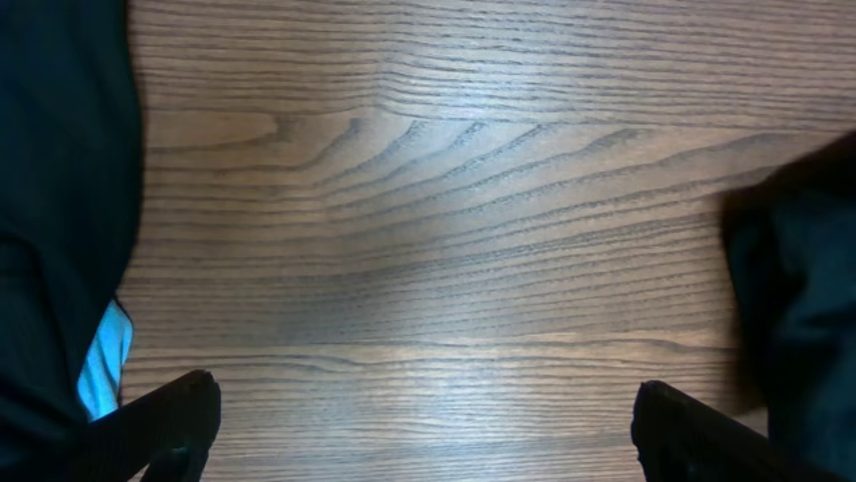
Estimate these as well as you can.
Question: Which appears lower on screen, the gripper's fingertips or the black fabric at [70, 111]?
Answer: the gripper's fingertips

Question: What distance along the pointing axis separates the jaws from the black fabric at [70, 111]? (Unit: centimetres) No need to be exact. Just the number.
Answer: 12

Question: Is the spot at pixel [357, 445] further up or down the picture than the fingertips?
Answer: down

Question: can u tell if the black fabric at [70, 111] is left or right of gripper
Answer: left

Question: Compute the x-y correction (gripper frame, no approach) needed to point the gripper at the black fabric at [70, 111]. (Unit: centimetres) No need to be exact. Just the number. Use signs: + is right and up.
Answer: (-15, 4)

